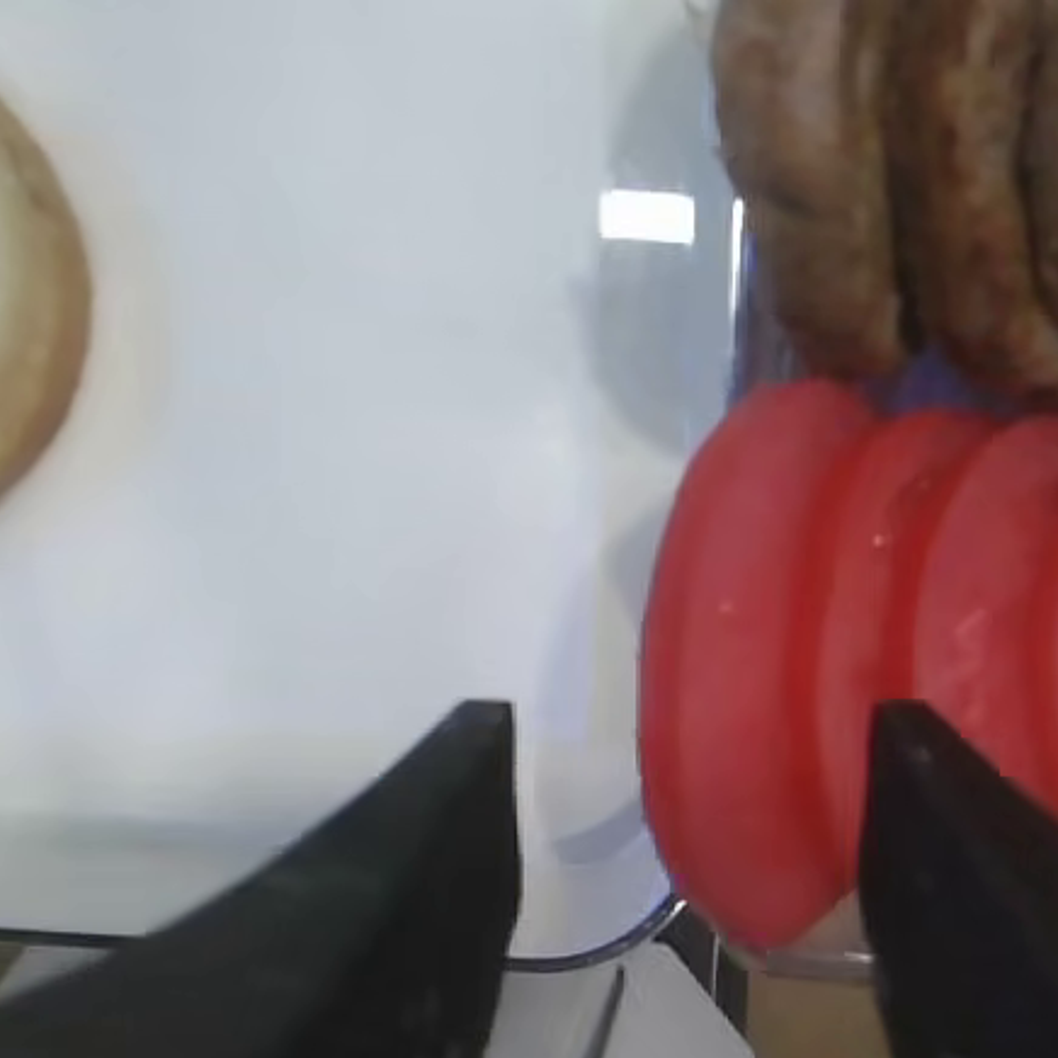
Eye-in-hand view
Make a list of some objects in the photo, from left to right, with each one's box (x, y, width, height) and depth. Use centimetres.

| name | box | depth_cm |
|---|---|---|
| red tomato slice | [638, 381, 233, 565] | 15.8 |
| brown meat patty | [713, 0, 192, 376] | 14.3 |
| red tomato slice | [794, 408, 198, 480] | 17.6 |

